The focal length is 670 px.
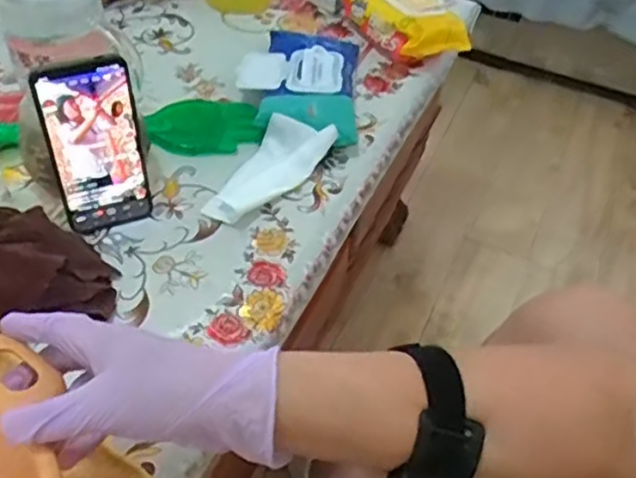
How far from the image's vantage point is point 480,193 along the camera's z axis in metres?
1.340

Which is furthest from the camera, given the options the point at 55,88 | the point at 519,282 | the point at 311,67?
the point at 519,282

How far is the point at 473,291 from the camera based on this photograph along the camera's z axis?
1197mm

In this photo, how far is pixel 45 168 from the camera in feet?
1.901

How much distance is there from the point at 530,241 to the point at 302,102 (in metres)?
0.701

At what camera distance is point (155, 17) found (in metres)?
0.852

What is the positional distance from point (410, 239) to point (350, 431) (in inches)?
35.64

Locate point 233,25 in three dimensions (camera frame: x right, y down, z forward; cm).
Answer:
(-10.9, -27.4, 86.3)

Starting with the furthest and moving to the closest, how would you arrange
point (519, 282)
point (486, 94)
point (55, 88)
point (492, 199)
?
point (486, 94) > point (492, 199) > point (519, 282) > point (55, 88)

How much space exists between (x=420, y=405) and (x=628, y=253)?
1.060m

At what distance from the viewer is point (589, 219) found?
4.250 feet

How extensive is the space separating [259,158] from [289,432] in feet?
1.254

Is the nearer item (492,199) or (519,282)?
(519,282)

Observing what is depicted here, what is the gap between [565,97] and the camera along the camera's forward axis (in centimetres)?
157.7

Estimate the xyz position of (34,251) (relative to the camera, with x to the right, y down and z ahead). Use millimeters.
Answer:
(-231, 10, 549)

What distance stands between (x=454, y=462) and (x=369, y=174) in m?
0.393

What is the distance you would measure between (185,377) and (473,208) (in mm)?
1030

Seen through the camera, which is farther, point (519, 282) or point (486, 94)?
point (486, 94)

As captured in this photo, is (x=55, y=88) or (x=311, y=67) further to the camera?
(x=311, y=67)

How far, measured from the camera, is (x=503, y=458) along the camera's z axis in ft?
1.220

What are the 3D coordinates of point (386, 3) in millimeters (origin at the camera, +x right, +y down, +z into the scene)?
(83, -285, 815)

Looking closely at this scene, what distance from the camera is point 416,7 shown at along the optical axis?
2.684 ft

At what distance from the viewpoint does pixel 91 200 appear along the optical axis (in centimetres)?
59.3
